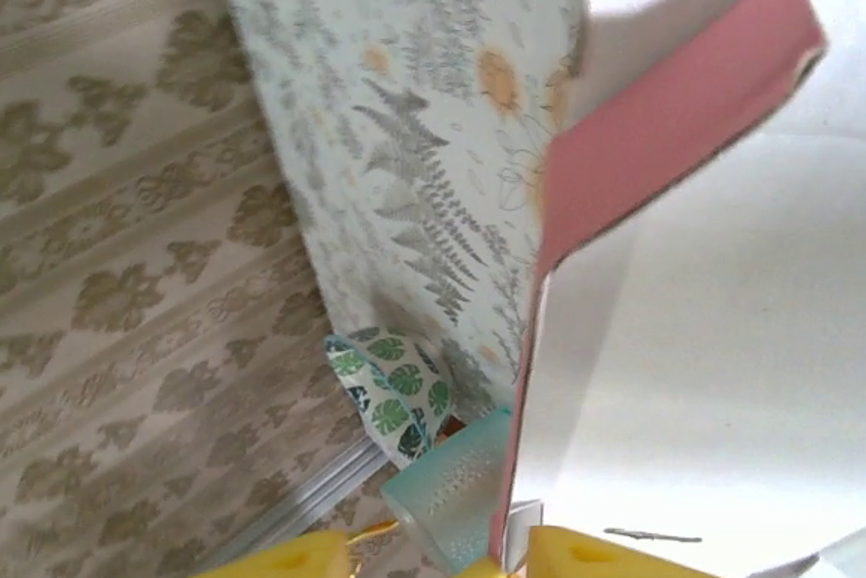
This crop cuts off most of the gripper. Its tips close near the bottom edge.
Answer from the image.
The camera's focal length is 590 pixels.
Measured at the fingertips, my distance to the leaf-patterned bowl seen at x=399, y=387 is 11.5 inches.
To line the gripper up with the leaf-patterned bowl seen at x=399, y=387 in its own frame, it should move 0.8 inches to the left and 4.8 inches down.
